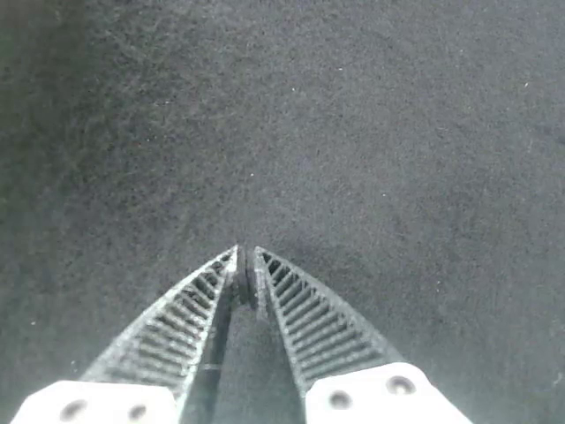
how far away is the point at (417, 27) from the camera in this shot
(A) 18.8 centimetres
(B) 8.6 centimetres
A
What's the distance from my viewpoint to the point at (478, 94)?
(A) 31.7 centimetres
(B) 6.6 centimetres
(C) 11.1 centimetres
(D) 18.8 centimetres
D
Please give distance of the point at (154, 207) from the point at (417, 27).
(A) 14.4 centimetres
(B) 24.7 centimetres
A
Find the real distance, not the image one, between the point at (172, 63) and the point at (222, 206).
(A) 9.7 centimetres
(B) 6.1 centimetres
B
